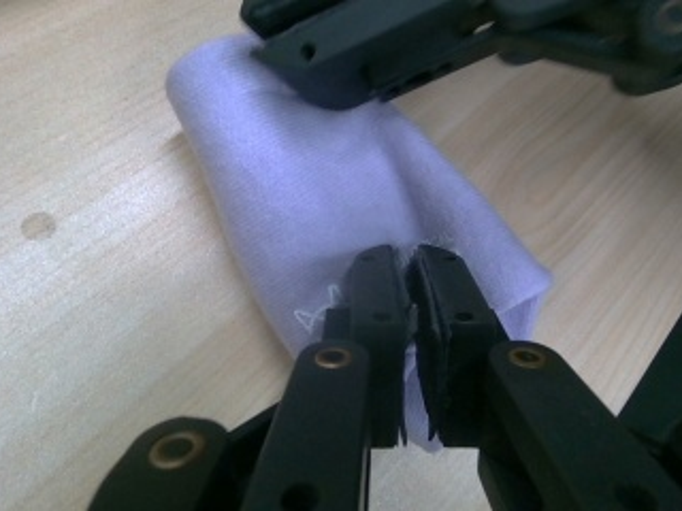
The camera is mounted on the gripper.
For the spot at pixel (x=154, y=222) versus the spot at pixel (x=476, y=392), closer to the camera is the spot at pixel (x=476, y=392).
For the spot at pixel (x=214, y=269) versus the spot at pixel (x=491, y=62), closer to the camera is the spot at pixel (x=214, y=269).
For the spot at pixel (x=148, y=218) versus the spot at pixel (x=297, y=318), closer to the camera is the spot at pixel (x=297, y=318).
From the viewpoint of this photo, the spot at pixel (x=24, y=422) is 9.8 centimetres away.
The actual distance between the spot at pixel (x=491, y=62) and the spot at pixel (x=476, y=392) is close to 12.3 centimetres.
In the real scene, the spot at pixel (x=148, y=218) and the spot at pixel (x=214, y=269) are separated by 1.9 centimetres, point to point.
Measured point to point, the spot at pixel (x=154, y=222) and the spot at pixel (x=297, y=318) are 4.6 centimetres apart.
